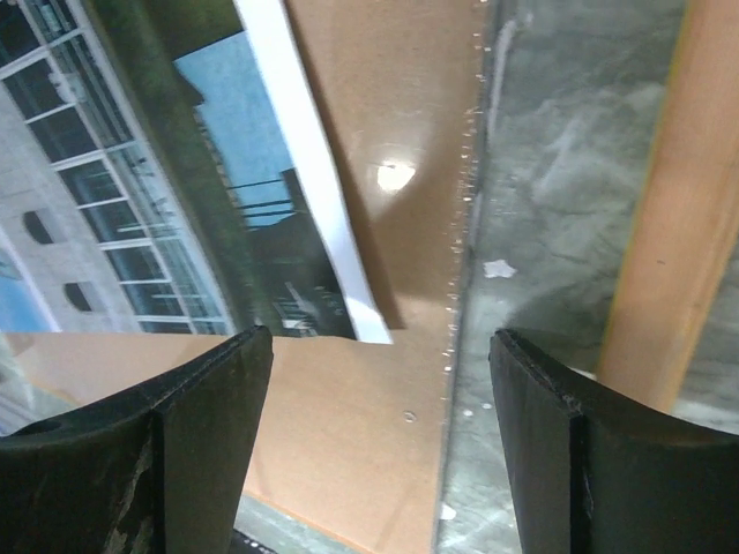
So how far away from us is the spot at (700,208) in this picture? It's about 0.11 meters away.
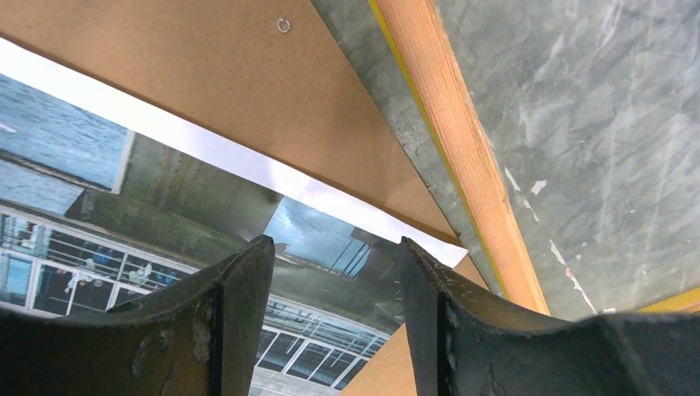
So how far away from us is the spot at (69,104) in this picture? It's about 0.13 meters away.
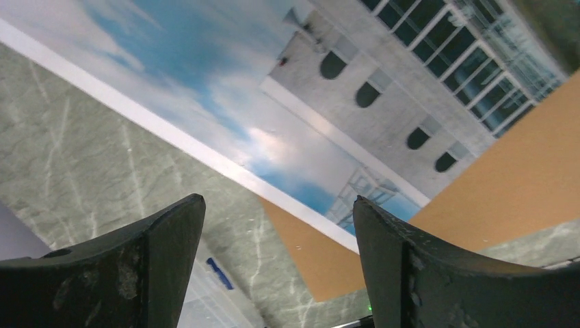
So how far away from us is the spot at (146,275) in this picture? It's about 0.09 meters away.
